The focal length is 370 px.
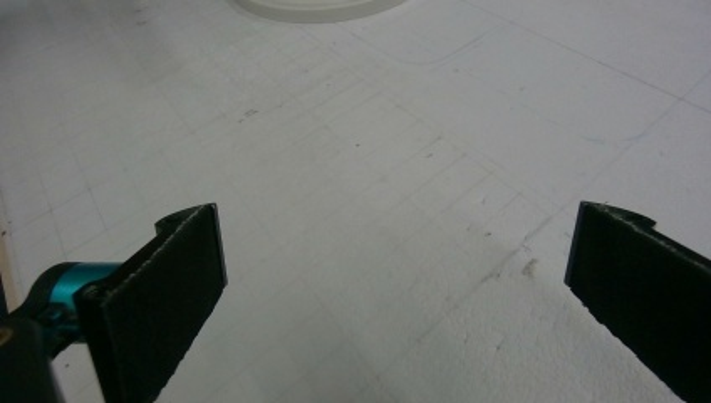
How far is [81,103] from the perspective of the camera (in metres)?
0.28

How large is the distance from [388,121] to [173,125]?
15.1 cm

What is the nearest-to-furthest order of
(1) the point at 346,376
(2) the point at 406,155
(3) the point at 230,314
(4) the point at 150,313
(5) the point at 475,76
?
(4) the point at 150,313 < (1) the point at 346,376 < (3) the point at 230,314 < (2) the point at 406,155 < (5) the point at 475,76

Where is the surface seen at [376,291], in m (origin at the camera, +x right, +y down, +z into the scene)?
(0.010, 0.043, 0.173)

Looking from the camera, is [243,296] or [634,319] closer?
[634,319]

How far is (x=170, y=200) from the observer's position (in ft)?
0.71

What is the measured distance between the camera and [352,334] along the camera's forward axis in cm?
16.3

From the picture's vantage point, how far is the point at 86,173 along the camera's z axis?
23.7 centimetres

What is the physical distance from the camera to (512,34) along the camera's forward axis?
28.2cm

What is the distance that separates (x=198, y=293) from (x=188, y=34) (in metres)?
0.33

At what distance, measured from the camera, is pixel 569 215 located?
0.19 metres

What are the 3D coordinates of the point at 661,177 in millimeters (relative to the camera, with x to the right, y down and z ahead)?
(165, -13, 195)

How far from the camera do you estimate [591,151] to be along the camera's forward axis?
0.21 meters

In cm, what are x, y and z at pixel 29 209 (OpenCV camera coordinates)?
(-20.2, 0.5, 22.4)

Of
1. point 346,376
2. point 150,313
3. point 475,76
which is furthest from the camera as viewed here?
point 475,76

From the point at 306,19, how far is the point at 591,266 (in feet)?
1.00

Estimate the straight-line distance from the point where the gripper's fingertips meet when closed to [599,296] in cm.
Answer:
5.8

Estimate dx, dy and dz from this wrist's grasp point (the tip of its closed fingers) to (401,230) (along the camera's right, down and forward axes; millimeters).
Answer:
(16, 9, 78)

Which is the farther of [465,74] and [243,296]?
[465,74]

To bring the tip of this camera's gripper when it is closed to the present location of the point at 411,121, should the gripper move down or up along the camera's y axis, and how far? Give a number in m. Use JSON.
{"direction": "up", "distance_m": 0.058}

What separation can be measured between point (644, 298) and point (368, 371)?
109 millimetres

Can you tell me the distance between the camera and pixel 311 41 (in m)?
0.30

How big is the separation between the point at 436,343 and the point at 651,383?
8.2cm

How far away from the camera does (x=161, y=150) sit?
0.24m

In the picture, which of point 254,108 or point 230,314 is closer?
point 230,314

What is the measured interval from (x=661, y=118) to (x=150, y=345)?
0.28 meters

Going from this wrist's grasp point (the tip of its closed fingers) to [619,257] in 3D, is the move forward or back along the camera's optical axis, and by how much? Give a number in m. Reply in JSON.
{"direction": "back", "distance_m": 0.033}
